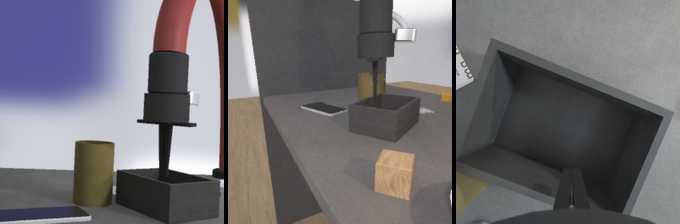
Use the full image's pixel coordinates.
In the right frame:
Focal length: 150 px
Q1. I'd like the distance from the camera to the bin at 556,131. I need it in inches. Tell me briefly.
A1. The bin at 556,131 sits 7.3 inches from the camera.

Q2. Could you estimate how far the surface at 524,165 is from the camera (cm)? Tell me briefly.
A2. The camera is separated from the surface at 524,165 by 16.3 centimeters.

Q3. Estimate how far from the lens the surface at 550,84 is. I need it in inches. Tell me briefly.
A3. From the lens, the surface at 550,84 is about 7.2 inches away.

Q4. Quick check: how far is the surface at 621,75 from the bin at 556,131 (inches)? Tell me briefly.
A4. A string stretched from the surface at 621,75 to the bin at 556,131 would measure 4.1 inches.

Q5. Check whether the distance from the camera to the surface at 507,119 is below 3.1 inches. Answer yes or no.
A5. no

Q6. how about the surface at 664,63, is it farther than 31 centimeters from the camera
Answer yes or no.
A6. no

